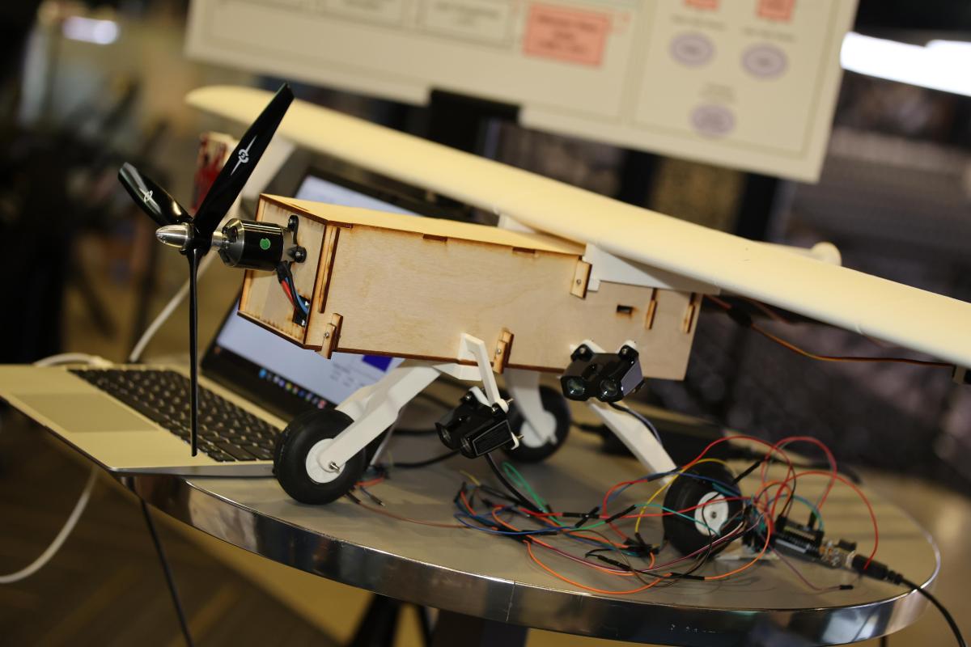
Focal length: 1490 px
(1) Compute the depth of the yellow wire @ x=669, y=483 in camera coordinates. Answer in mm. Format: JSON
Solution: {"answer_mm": 1011}
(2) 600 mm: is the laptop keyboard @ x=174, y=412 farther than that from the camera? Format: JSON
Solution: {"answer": true}
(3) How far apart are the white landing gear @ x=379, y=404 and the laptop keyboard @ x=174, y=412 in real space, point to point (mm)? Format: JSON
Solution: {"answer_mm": 181}
